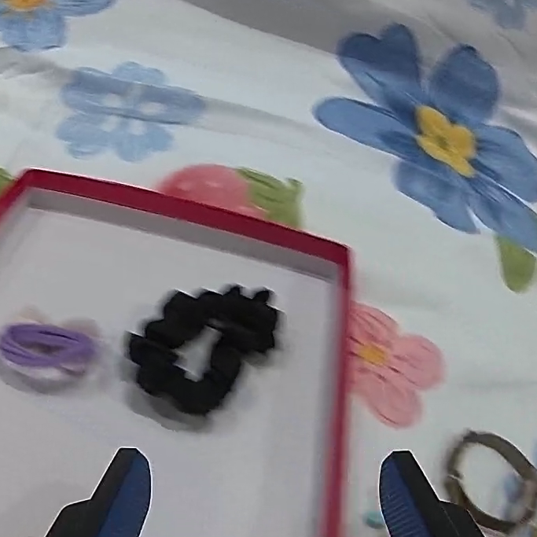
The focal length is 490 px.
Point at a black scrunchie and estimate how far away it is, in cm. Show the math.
Pixel: (245, 321)
Edge pixels: (167, 298), (238, 375)
Span in pixels = √((238 − 167)² + (375 − 298)²) = 105 px
Actual span ≈ 5.1 cm
Depth = focal length × actual span / span in pixels = 490 × 5.1 / 105 = 23.8 cm
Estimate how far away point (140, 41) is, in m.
0.334
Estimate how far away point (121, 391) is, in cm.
21.0
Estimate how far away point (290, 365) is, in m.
0.243
